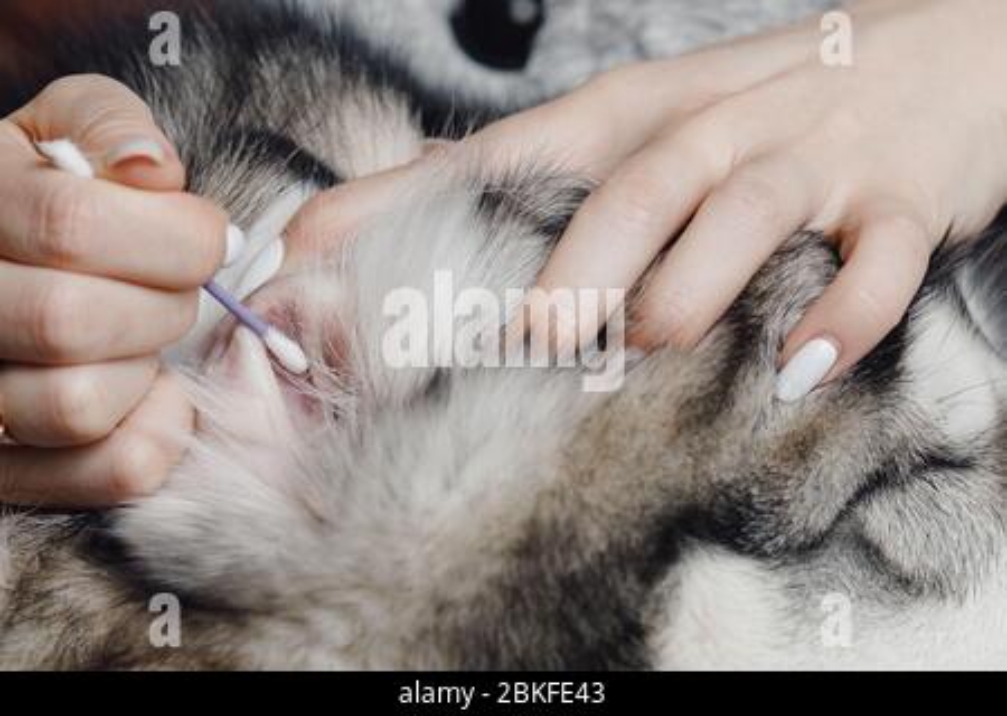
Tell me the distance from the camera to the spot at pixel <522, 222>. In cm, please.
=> 42.8 centimetres
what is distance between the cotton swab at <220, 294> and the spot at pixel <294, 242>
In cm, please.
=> 2.9 centimetres
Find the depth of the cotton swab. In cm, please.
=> 39.6 centimetres
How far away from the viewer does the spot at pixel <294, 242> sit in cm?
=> 42.0 centimetres
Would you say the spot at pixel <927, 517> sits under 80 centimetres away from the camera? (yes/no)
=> yes
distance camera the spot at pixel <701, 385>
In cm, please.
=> 39.5 centimetres
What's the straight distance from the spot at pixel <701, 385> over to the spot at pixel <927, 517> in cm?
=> 5.4 centimetres
